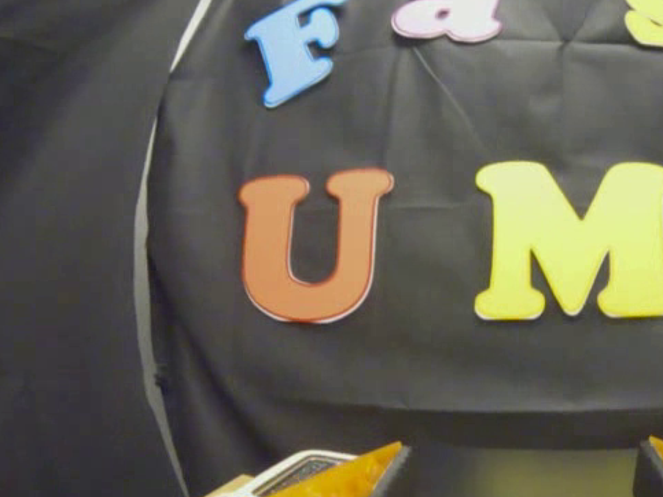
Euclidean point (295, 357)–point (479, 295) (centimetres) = 35.5
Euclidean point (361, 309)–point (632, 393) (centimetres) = 47.8
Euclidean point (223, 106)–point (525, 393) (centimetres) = 94.3
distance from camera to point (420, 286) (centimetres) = 73.4
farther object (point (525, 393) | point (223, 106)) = point (223, 106)
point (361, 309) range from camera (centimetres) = 76.8
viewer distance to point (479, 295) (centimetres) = 69.1
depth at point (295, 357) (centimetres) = 80.0
